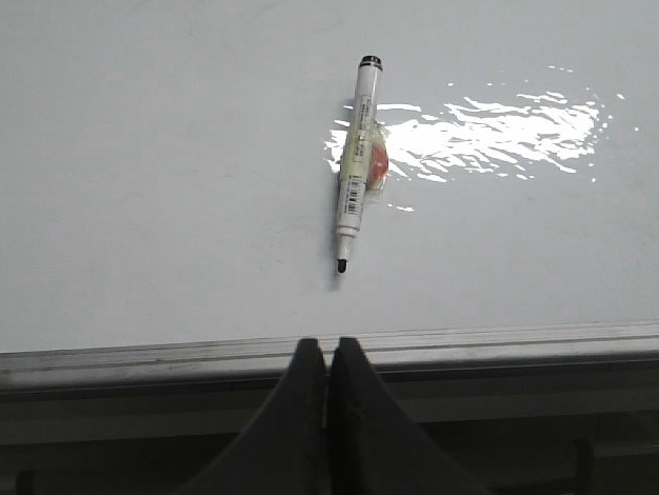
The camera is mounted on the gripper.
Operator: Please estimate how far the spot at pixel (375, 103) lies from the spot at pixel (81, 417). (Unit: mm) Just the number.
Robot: 254
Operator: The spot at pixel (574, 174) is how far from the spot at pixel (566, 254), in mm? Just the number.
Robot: 55
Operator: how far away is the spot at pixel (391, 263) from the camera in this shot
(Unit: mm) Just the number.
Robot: 314
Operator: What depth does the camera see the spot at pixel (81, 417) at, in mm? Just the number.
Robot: 306
